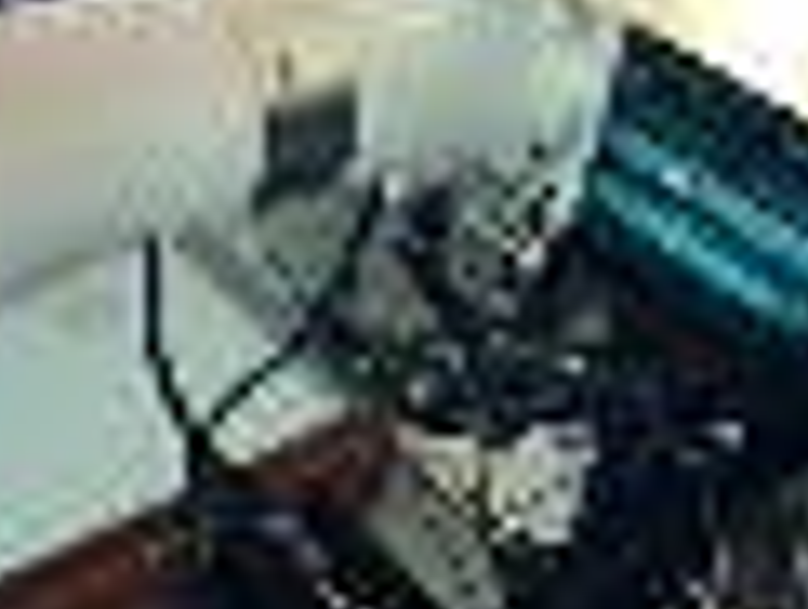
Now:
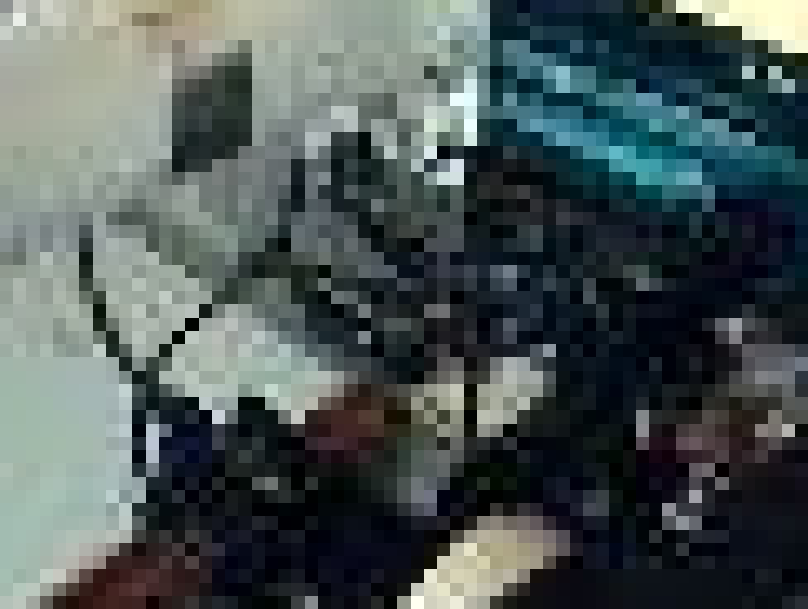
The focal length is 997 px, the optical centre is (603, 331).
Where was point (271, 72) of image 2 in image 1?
[374, 116]
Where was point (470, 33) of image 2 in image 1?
[586, 108]
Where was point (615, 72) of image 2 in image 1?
[731, 177]
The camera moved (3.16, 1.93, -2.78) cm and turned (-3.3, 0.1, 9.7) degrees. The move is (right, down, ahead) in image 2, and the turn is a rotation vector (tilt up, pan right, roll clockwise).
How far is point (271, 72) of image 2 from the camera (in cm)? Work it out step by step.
In image 1: (374, 116)
Lens distortion: too large to triangulate
Depth by eye ≈ 40.4 cm
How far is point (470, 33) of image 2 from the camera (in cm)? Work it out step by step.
In image 1: (586, 108)
Lens distortion: too large to triangulate
Depth by eye ≈ 47.0 cm
